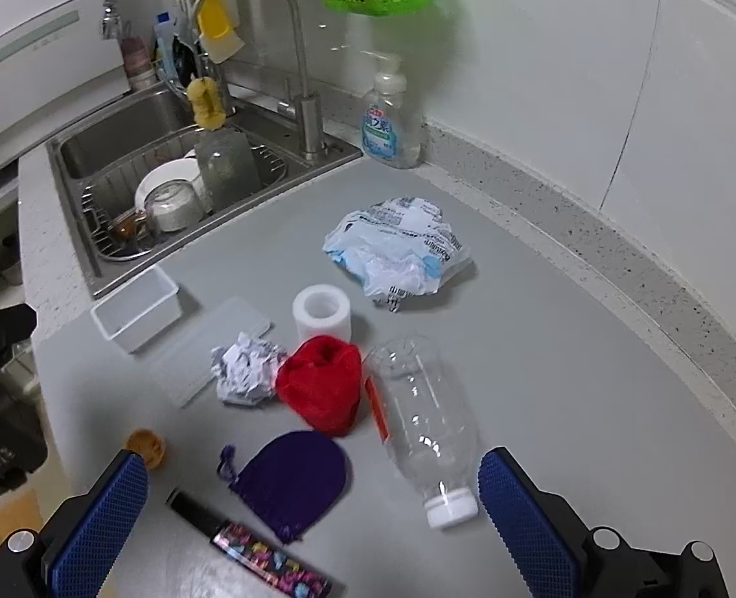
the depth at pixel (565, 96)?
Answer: approximately 320 millimetres
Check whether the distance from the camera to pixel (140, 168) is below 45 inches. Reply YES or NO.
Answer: YES
